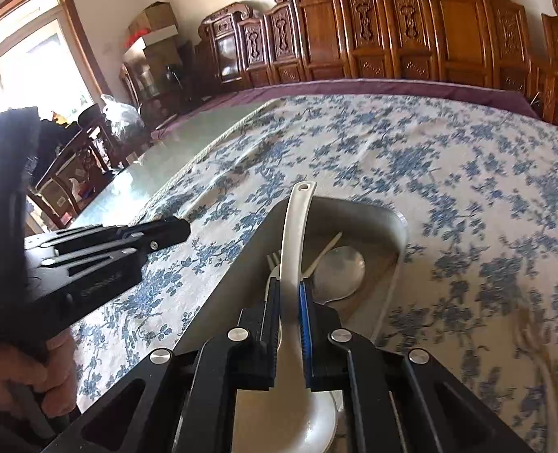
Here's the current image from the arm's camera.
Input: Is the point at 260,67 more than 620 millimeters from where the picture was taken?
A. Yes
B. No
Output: A
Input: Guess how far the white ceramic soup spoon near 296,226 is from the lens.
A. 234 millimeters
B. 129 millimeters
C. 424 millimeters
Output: B
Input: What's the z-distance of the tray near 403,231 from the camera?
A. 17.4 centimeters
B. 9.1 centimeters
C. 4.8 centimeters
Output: A
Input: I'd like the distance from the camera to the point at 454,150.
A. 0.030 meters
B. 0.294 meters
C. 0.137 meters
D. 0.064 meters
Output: B
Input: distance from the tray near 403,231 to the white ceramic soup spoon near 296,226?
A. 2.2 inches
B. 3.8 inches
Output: B
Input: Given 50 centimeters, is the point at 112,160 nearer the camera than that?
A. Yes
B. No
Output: B
